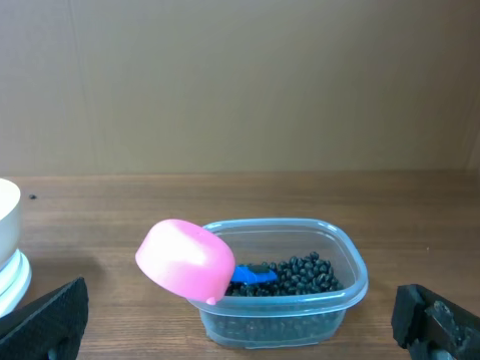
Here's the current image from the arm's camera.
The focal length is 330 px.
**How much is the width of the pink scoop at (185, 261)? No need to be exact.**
Close to 0.07 metres.

